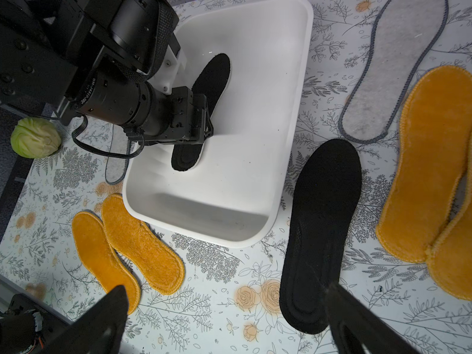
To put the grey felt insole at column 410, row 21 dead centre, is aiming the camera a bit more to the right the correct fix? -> Yes
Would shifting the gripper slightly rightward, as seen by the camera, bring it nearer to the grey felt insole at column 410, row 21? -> Yes
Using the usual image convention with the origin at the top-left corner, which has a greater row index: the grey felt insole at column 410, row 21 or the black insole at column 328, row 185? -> The black insole
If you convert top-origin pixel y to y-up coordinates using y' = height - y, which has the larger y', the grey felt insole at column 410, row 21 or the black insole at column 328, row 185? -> The grey felt insole
